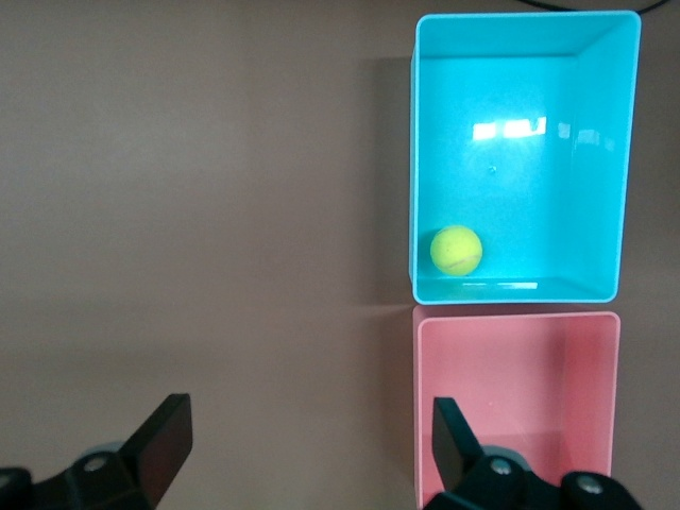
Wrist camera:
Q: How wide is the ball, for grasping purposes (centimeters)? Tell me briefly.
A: I'd put it at 6.4 cm.
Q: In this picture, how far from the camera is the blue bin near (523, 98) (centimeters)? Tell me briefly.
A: Roughly 54.7 cm from the viewpoint.
